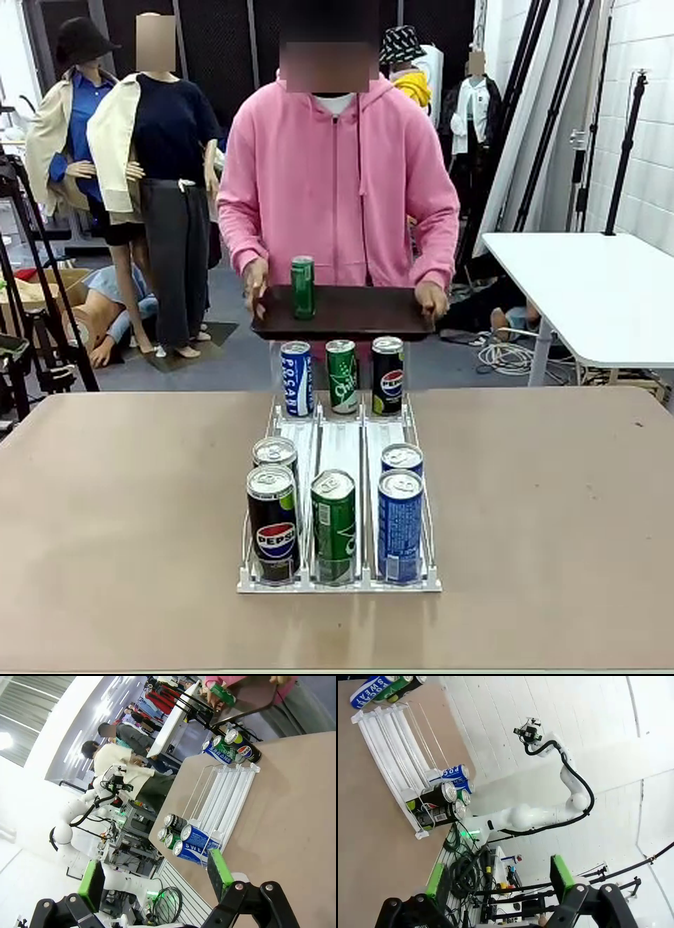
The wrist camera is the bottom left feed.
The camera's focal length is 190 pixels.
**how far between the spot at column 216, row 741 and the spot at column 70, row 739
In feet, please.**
Estimated: 15.6 feet.

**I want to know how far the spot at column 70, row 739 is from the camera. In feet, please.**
14.0 feet.

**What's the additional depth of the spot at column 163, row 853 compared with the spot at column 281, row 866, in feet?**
The gap is 1.8 feet.

